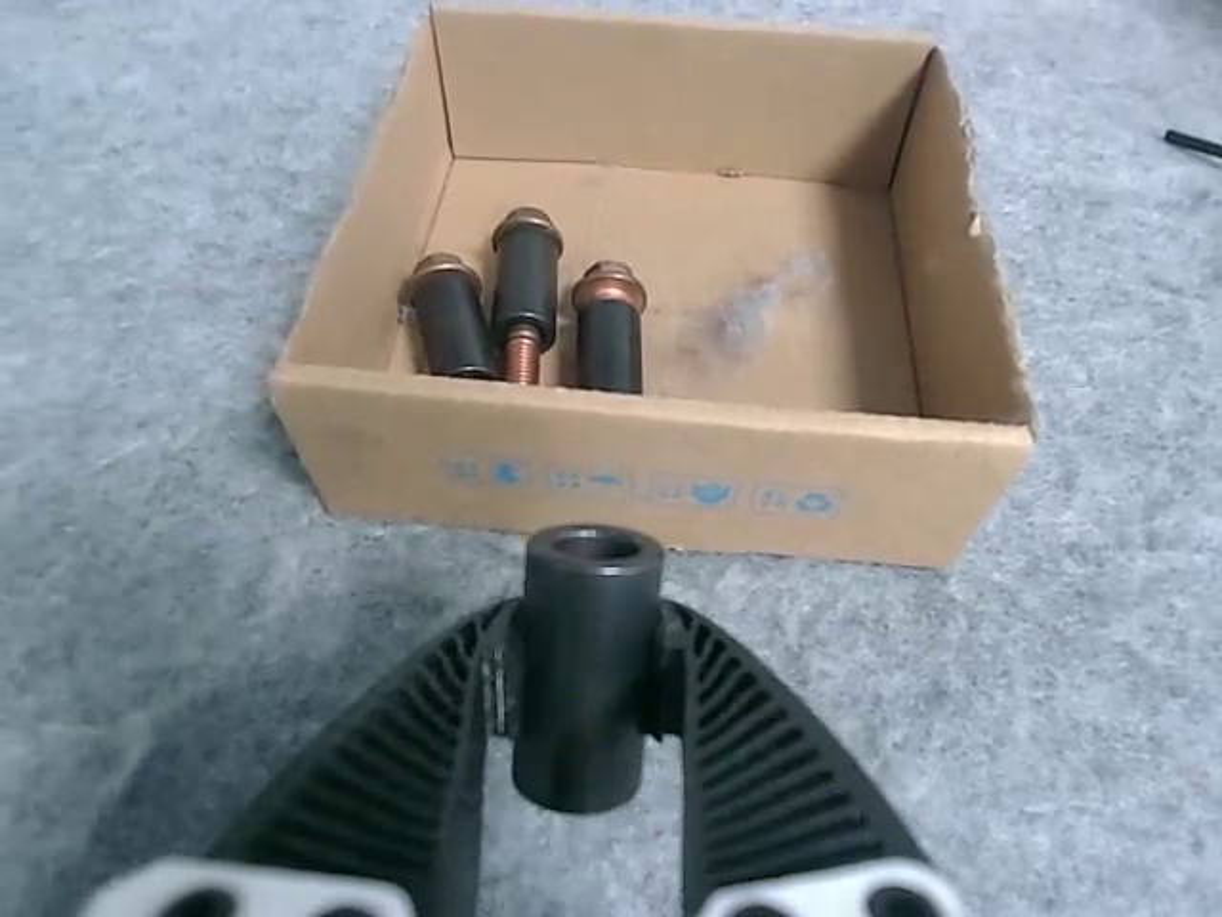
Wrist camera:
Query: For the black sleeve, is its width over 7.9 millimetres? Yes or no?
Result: Yes.
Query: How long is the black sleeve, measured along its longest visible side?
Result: Estimated 40 millimetres.
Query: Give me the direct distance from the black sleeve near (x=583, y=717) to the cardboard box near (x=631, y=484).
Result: About 75 millimetres apart.
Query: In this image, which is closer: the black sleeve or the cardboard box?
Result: It looks like the black sleeve is nearer.
